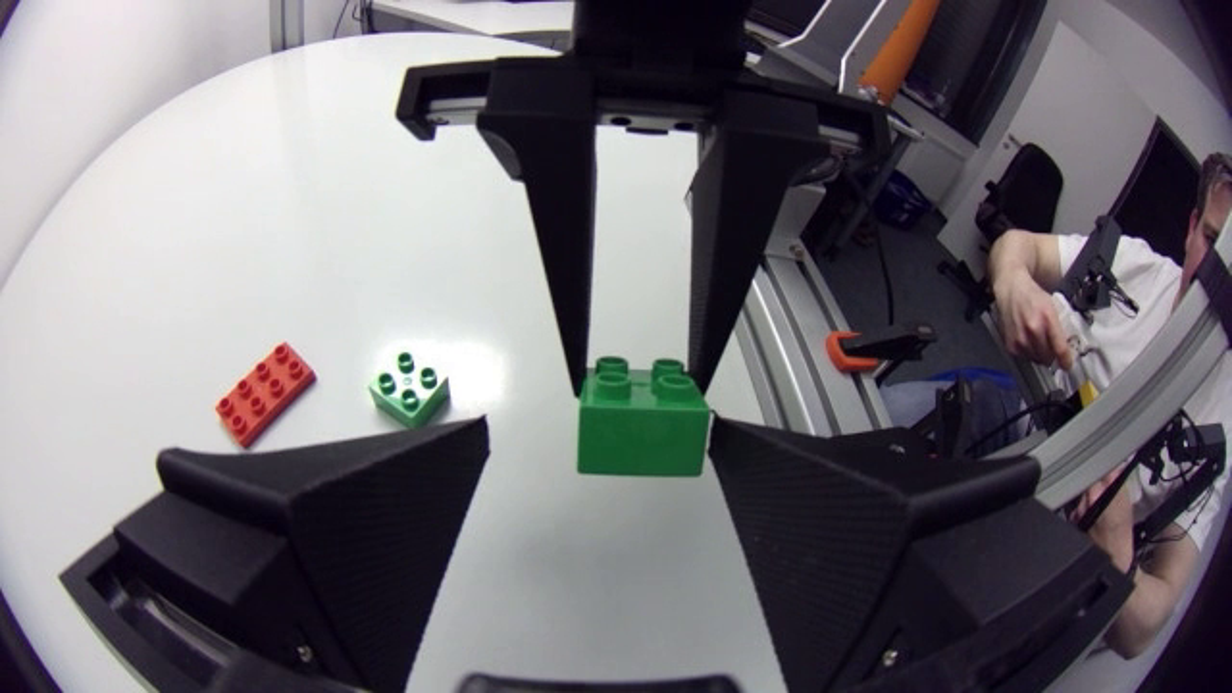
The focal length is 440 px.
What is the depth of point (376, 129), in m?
0.396
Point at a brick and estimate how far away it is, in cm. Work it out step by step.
Pixel: (640, 416)
Endpoints: (580, 414), (709, 419)
Apparent size = √((709 − 580)² + (419 − 414)²) = 129 px
True size ≈ 3.0 cm
Distance from the camera = focal length × true size ÷ apparent size = 440 × 3.0 ÷ 129 = 10.2 cm
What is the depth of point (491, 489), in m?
0.202
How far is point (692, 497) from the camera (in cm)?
22.1
